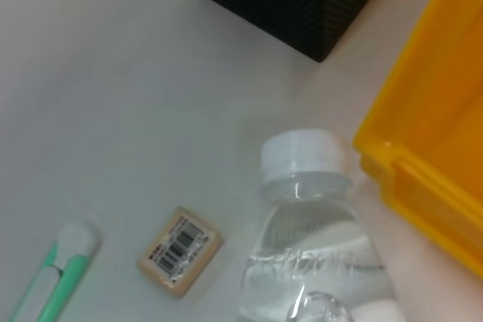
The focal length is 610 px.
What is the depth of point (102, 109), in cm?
28.5
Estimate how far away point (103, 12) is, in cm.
29.9
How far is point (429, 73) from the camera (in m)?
0.177
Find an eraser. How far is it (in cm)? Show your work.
Position in the image: (180, 252)
Opposite edges: (158, 282), (203, 221)
Span in pixels = sqrt((203 - 158)^2 + (282 - 221)^2) = 76 px
Real span: about 3.1 cm
Distance = focal length * real span / span in pixels = 610 * 3.1 / 76 = 24.9 cm
